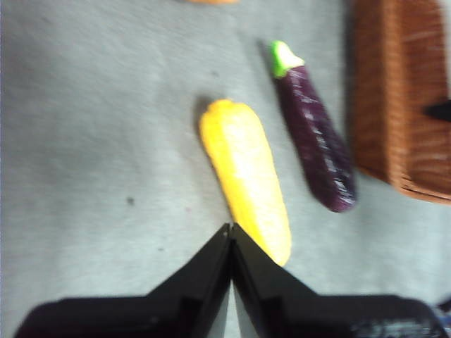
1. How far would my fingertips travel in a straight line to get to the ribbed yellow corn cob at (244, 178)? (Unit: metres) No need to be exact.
0.10 m
